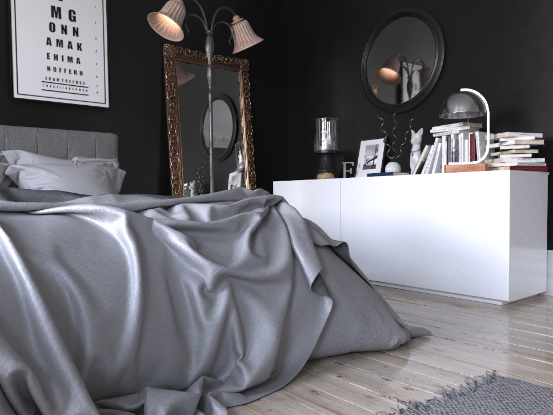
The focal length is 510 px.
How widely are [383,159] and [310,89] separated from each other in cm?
135

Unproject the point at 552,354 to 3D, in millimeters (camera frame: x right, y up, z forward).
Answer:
(1256, -666, 2276)

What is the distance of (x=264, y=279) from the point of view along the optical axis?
2.01 metres

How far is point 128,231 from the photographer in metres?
1.85

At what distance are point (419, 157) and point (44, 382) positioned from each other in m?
3.36

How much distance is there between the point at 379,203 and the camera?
402cm

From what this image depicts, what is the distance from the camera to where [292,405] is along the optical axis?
175 centimetres

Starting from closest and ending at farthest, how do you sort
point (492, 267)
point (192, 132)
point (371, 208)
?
point (492, 267), point (371, 208), point (192, 132)

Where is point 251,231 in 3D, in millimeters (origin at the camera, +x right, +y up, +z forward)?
(-105, -101, 2143)

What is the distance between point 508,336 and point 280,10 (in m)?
4.48

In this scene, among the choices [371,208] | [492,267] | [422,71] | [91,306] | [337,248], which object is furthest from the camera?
[422,71]

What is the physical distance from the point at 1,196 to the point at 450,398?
190 centimetres

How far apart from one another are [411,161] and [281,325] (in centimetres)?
257

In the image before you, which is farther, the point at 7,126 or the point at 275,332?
the point at 7,126

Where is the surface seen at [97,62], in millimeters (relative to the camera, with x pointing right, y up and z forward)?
(-1548, 1260, 4439)

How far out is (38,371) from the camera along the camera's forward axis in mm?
1432

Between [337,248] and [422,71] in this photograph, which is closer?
[337,248]

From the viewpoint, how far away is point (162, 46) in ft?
16.0

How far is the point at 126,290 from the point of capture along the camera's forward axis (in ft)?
5.67

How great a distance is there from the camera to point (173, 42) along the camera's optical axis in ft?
16.2

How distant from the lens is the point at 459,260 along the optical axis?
11.4ft

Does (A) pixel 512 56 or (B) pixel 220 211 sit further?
(A) pixel 512 56

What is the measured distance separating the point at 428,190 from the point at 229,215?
1897 millimetres
